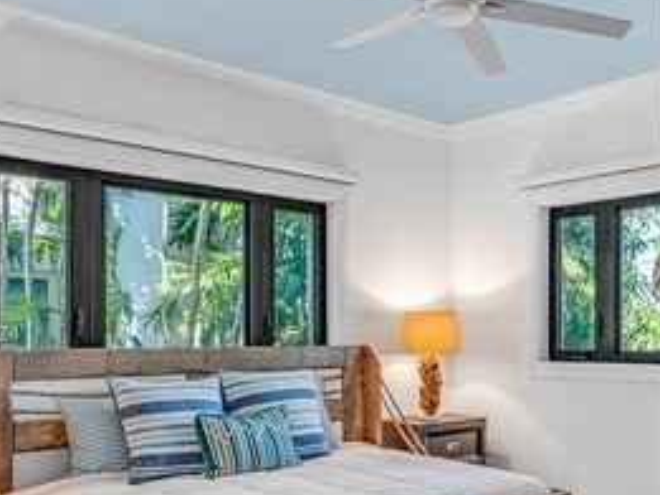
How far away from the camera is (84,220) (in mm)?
4142

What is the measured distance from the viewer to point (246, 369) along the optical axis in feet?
13.9

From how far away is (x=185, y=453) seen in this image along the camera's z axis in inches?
137

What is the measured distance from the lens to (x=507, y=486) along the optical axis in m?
3.26

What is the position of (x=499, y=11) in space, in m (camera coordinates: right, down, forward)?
(0.59, -0.81, 2.73)

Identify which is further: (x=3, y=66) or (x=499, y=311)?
(x=499, y=311)

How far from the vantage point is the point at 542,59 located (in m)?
3.91

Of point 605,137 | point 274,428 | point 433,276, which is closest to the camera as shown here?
point 274,428

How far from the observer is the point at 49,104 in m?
4.02

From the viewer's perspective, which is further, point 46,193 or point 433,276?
point 433,276

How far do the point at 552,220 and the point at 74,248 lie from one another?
2.67 metres

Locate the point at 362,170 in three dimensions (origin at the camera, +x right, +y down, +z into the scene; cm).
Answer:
(23, -46, 498)

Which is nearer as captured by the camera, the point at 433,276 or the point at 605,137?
the point at 605,137

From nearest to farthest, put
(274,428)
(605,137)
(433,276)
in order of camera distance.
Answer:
(274,428) < (605,137) < (433,276)

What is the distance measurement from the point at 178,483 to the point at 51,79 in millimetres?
1946

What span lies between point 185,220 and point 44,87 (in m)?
0.90

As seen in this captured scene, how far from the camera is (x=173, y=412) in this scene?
11.7 feet

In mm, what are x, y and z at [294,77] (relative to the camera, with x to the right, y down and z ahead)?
(-149, -901, 4497)

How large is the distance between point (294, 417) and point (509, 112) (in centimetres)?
235

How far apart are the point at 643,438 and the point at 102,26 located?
132 inches

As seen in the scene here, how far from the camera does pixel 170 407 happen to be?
141 inches

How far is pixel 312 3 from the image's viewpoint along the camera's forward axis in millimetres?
3464

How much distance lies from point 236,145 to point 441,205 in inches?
58.9
